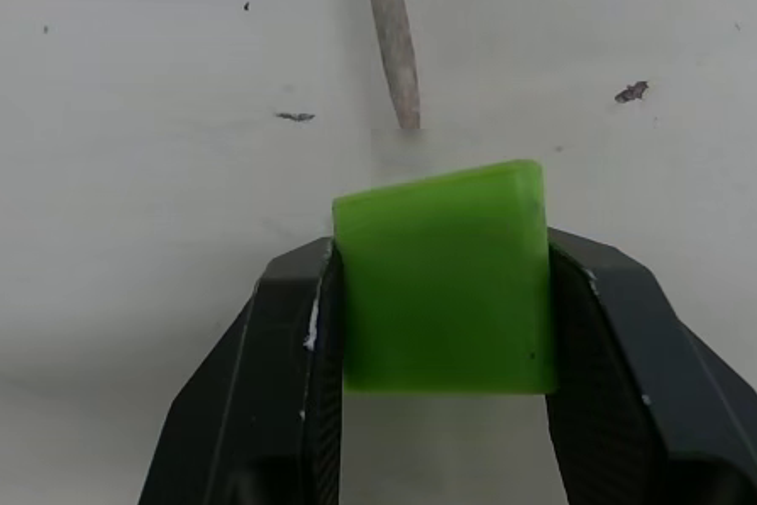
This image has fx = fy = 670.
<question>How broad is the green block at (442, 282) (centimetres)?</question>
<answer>2.6 cm</answer>
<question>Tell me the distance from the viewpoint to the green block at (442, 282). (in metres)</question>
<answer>0.084 m</answer>
